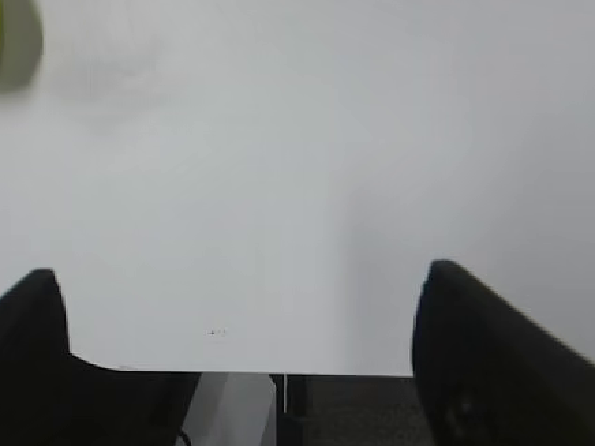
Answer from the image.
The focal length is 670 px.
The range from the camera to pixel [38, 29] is 0.305 m.
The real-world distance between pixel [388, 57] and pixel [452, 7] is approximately 0.033 m.
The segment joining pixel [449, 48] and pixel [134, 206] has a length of 0.160 m.
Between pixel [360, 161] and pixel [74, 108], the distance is 0.137 m.
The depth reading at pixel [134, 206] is 0.314 m.
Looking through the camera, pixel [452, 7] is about 0.286 m away.
